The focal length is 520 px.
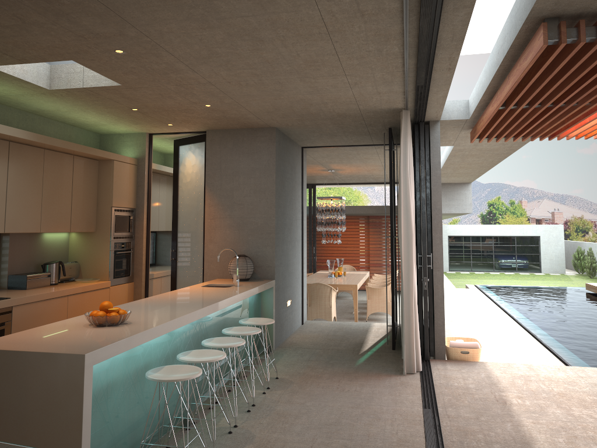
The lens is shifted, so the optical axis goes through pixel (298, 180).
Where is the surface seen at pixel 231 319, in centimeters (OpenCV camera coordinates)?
(-73, 152, 563)

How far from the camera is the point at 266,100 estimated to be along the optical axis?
218 inches

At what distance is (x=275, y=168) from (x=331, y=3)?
3.96 meters

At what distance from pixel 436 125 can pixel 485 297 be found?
925 centimetres

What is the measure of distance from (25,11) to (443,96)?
387cm

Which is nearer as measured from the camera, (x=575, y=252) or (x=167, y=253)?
(x=167, y=253)

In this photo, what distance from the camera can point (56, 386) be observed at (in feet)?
9.27

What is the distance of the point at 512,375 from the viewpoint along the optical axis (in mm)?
5613

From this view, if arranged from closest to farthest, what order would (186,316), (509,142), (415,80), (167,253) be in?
(186,316) → (415,80) → (509,142) → (167,253)

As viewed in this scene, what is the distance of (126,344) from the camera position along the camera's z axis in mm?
3216

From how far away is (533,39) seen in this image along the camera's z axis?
140 inches

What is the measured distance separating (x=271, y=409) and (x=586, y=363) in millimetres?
5187

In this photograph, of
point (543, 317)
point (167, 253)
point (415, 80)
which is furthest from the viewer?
point (543, 317)

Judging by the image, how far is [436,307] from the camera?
251 inches

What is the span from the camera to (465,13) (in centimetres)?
329

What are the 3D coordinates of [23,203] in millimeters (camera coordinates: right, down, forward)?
(-2932, 246, 5484)

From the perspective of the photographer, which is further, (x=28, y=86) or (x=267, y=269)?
(x=267, y=269)

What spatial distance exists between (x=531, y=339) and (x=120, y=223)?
23.0ft

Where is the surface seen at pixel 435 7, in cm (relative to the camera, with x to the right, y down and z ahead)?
(83, -105, 313)

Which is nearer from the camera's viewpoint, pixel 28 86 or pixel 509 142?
pixel 28 86

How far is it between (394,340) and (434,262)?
119cm

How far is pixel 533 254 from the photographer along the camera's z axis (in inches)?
1174

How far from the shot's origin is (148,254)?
24.2 ft
